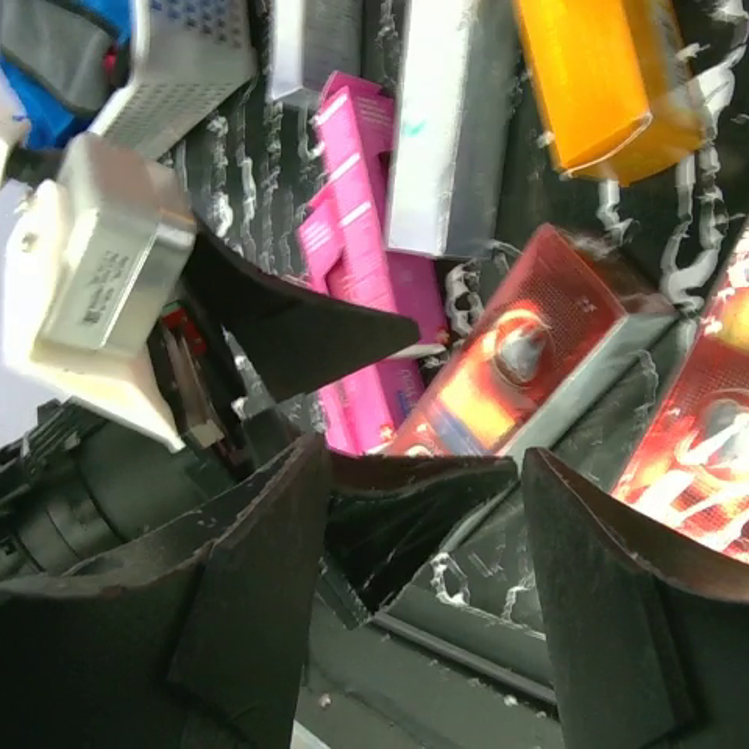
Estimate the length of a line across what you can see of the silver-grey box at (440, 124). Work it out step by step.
True size ≈ 5.6 cm
Endpoints: (398, 120), (505, 132)
Apparent size = √((505 − 398)² + (132 − 120)²) = 108 px
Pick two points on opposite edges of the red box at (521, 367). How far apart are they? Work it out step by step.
True size ≈ 6.2 cm
Endpoints: (471, 332), (583, 410)
Apparent size = √((583 − 471)² + (410 − 332)²) = 136 px
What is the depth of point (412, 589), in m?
0.405
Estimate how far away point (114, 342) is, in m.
0.148
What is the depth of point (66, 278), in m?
0.133
